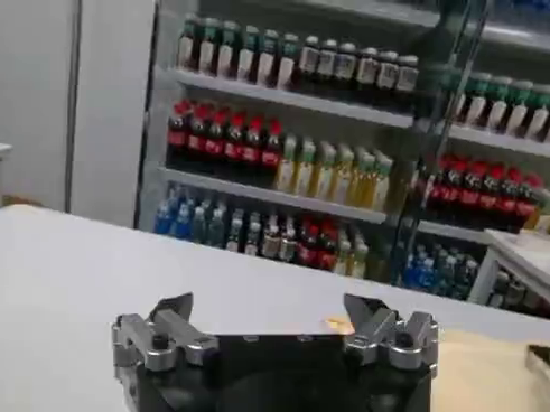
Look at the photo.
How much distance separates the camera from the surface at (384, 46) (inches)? approximately 61.2in
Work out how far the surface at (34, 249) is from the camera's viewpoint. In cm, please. approximately 52.5cm
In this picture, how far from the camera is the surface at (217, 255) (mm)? approximately 640mm
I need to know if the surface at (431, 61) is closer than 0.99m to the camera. nope
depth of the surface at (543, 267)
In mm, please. approximately 1015mm
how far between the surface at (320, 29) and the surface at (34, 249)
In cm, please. approximately 139.8cm
